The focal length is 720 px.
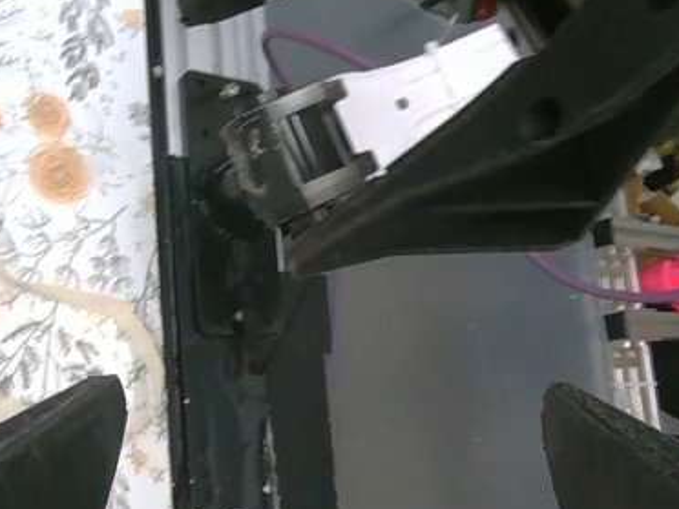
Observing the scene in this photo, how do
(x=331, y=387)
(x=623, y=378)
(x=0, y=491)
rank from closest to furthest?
(x=0, y=491) → (x=331, y=387) → (x=623, y=378)

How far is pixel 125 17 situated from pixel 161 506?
344 mm

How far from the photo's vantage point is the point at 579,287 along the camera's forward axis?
2.493 ft

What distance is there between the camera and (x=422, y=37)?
0.72m

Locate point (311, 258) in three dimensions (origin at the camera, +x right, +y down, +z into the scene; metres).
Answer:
(-0.007, 0.001, 0.187)

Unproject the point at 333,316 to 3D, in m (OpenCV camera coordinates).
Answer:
(-0.005, 0.050, 0.572)

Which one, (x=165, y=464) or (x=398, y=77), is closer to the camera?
(x=398, y=77)

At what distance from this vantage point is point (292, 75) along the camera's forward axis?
1.997ft

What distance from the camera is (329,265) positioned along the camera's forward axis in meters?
0.19

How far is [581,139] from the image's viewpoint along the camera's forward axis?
0.17 metres

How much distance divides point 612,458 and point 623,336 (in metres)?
0.72

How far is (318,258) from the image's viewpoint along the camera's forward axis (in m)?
0.19

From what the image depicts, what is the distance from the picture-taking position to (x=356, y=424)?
56.0cm

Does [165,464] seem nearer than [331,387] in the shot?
Yes

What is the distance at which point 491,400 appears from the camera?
656 mm

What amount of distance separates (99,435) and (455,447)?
1.711ft

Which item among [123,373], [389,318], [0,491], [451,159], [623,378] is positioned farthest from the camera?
[623,378]

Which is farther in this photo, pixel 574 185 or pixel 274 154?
pixel 274 154

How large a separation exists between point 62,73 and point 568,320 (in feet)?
1.77

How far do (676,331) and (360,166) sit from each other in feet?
1.91

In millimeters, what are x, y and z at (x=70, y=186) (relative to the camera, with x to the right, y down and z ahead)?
(-176, -44, 471)

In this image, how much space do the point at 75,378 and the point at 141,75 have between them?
22.2 cm

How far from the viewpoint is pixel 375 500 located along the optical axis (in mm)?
552
